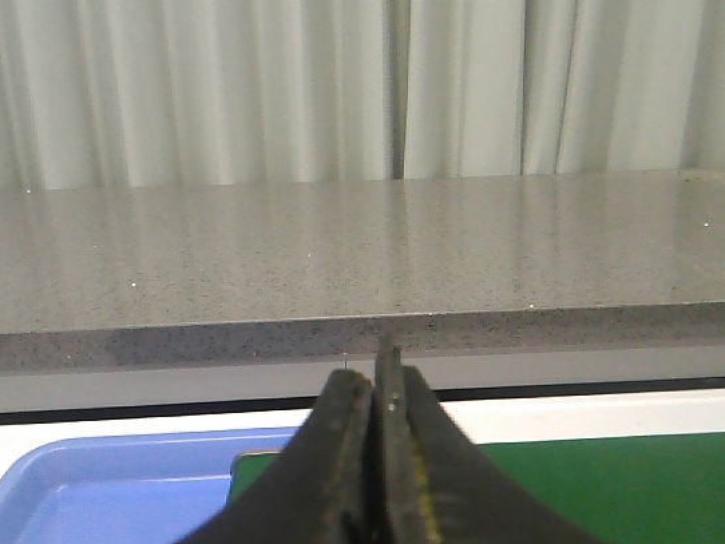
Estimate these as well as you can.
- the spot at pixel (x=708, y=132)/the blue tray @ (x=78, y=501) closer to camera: The blue tray @ (x=78, y=501)
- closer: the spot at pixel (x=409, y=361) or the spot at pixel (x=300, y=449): The spot at pixel (x=300, y=449)
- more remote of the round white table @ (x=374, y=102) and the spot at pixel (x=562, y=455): Round white table not visible
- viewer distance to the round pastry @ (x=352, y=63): Round pastry not visible
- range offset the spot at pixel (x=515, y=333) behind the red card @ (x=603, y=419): Red card not visible
